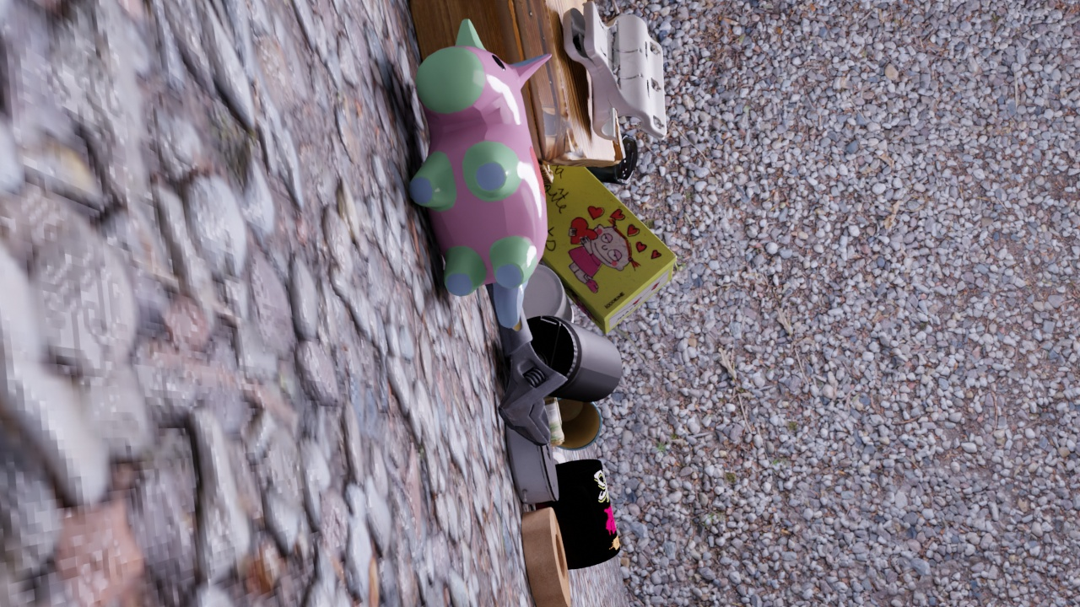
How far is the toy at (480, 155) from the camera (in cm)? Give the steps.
Edges: (468, 19), (463, 295)
Physical span across the view: about 21.9 cm
Span in the image = sqrt((468 - 463)^2 + (295 - 19)^2) = 276 px
Focal length: about 770 px
Distance = focal length * physical span / span in the image = 770 * 21.9 / 276 = 61.1 cm
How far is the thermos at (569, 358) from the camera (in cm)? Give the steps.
Edges: (534, 351), (619, 352)
Physical span across the view: about 9.6 cm
Span in the image = sqrt((619 - 534)^2 + (352 - 351)^2) = 85 px
Distance = focal length * physical span / span in the image = 770 * 9.6 / 85 = 87.0 cm
